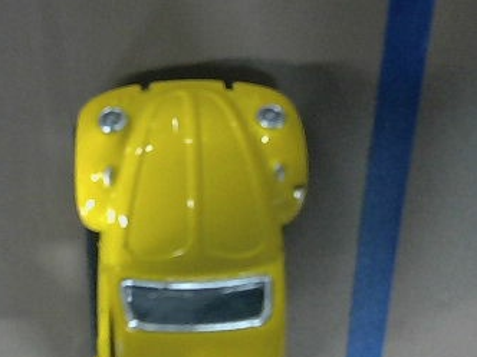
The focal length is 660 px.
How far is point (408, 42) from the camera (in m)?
0.151
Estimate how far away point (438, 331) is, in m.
0.186
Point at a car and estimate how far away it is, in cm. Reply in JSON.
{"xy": [193, 164], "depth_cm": 13.5}
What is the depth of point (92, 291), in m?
0.173
